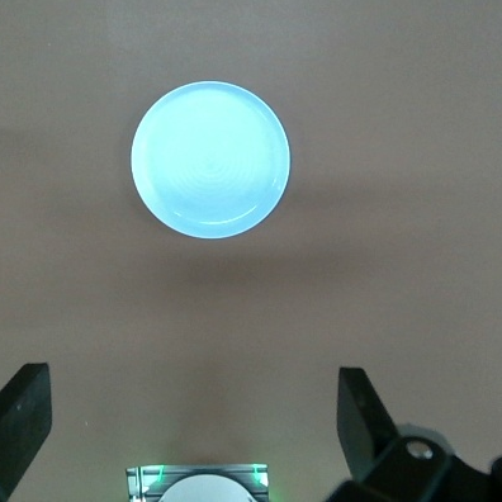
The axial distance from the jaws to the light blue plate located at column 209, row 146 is 43.0 centimeters.
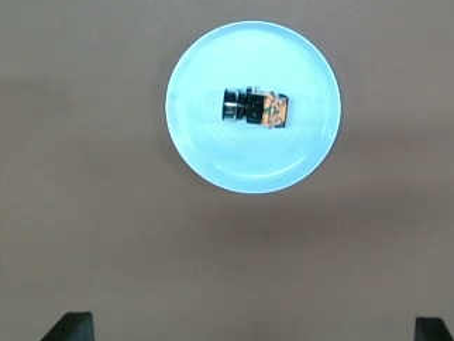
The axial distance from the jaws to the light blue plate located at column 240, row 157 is 43.9 centimeters.
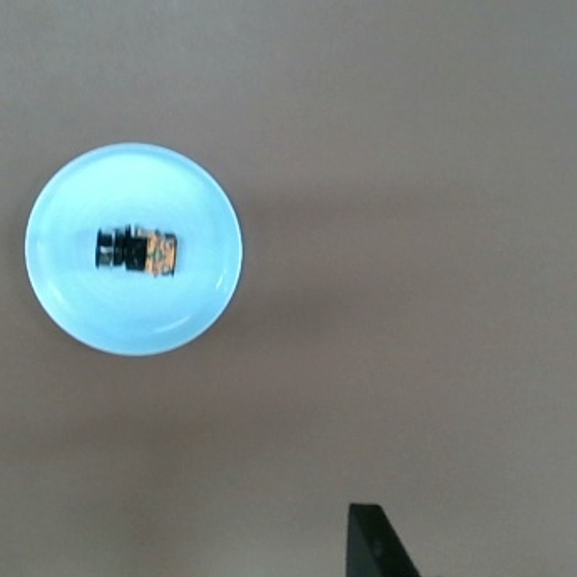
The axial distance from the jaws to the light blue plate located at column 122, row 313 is 42.1 centimeters.
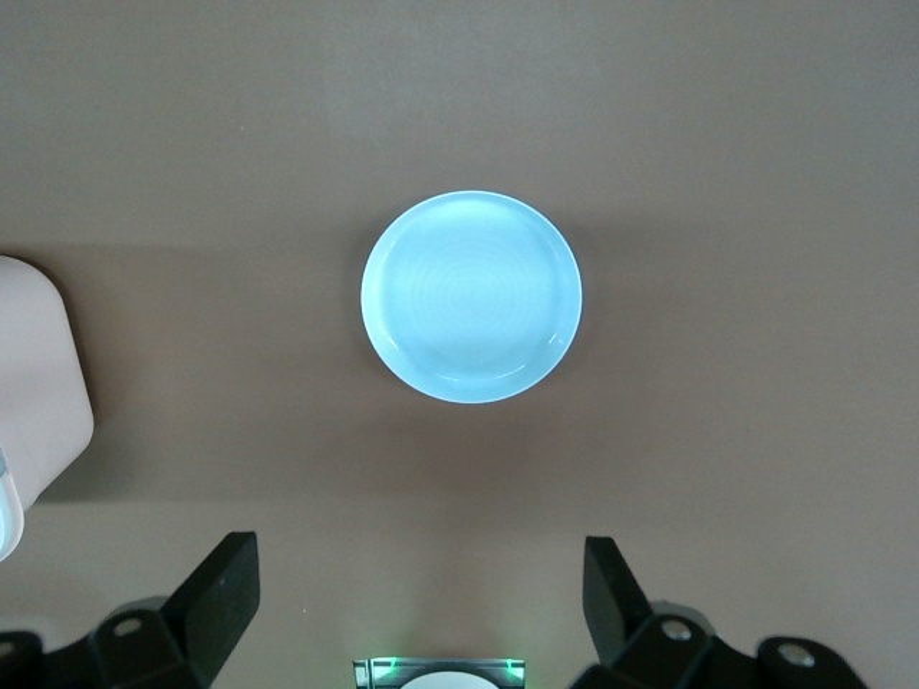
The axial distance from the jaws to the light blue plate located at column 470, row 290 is 32.3 centimeters.
